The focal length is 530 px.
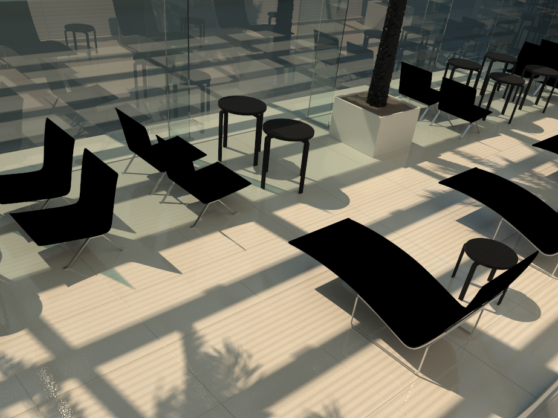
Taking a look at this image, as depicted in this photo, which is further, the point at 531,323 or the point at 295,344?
the point at 531,323

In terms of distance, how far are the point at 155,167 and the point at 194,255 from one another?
1557 millimetres

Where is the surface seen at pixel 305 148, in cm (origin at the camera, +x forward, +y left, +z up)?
(702, -34, 75)

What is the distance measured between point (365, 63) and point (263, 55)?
2.49 m

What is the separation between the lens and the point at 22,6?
242 inches

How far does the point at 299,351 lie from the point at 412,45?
8.12 meters

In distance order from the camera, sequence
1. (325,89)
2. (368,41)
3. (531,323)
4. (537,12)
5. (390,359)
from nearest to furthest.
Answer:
(390,359) → (531,323) → (325,89) → (368,41) → (537,12)

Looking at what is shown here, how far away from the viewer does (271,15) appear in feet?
27.6

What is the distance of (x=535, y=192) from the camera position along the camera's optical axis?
819 cm

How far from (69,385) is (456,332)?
11.8 feet

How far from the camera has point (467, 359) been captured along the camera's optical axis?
477 centimetres

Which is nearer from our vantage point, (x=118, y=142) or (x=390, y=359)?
(x=390, y=359)

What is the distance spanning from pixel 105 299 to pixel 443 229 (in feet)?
14.0

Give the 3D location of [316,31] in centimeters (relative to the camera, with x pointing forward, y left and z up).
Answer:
(914, -61, 279)

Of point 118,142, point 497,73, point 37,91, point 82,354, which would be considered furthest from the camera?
point 497,73

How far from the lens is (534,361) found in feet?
15.8

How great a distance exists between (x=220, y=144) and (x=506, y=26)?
8177mm

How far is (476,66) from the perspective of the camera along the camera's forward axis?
36.6 ft

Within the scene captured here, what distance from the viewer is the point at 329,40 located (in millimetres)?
9059

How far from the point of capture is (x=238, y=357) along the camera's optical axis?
4.51 metres

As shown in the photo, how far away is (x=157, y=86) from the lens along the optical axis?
24.9 feet

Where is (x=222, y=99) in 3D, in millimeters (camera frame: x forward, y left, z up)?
(7888, 798, 1506)

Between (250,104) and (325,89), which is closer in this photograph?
(250,104)
